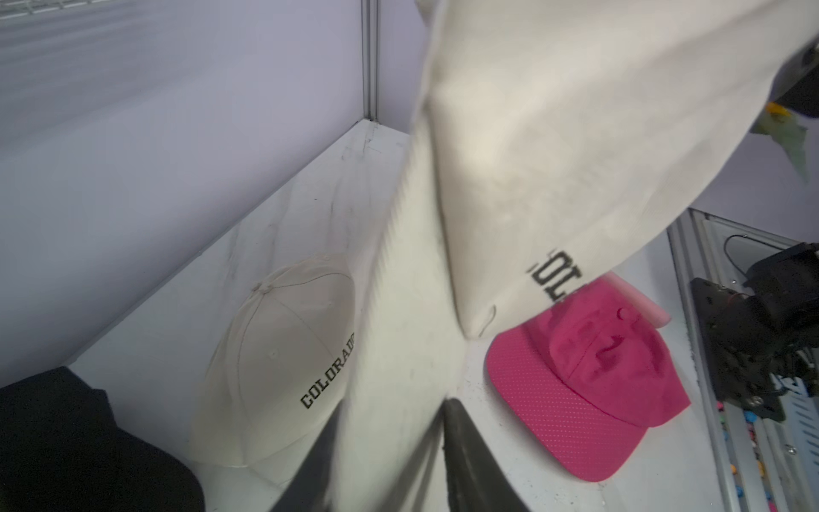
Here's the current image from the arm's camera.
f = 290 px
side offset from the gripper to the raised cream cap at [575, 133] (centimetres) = right by 4.3
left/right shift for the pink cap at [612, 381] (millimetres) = right by 238
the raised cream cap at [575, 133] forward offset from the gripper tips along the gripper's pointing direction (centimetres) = 1.4
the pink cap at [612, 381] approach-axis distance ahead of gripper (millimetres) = 166
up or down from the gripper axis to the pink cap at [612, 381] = down
